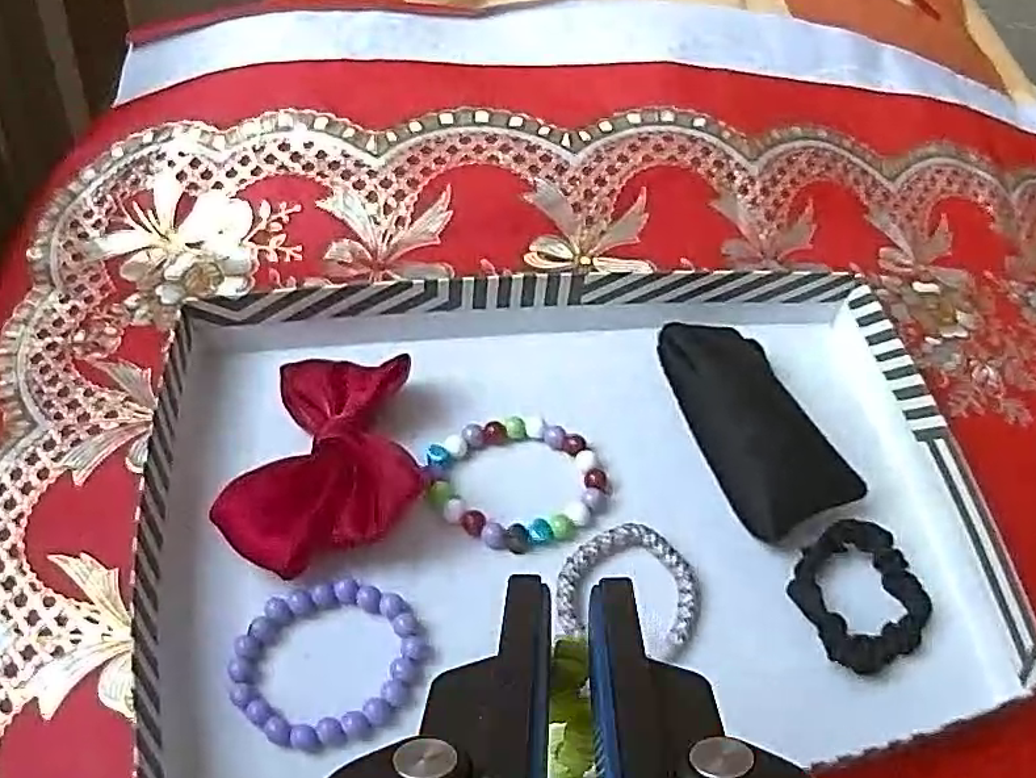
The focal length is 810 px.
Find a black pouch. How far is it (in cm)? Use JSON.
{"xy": [772, 461], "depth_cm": 31.8}
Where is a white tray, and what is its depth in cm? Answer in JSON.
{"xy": [561, 350], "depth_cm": 37.5}
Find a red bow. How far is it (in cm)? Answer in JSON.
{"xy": [343, 492], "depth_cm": 29.1}
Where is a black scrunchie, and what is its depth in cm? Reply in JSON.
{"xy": [897, 640], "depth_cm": 29.6}
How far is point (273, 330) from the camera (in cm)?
34.3
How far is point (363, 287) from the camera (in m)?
0.338
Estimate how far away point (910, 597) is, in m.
0.310
